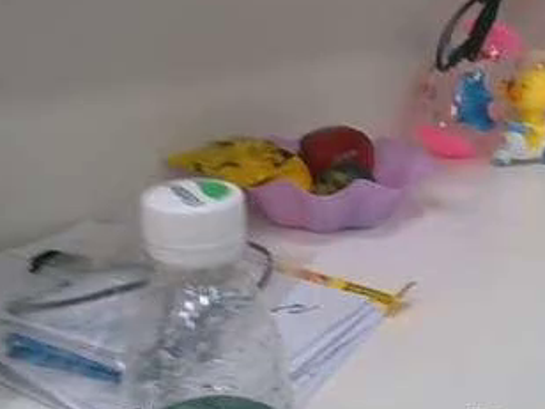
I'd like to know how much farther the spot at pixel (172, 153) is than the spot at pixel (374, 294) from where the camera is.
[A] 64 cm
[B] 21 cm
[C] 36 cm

B

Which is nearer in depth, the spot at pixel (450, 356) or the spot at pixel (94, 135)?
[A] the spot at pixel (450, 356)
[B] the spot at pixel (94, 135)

A

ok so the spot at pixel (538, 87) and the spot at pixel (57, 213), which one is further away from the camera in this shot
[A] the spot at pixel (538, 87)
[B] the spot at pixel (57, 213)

A

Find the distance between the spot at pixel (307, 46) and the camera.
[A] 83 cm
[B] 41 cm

A

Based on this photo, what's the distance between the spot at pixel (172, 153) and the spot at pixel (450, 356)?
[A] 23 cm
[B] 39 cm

B

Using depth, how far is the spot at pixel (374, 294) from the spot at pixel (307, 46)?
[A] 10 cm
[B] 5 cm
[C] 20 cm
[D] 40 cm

D

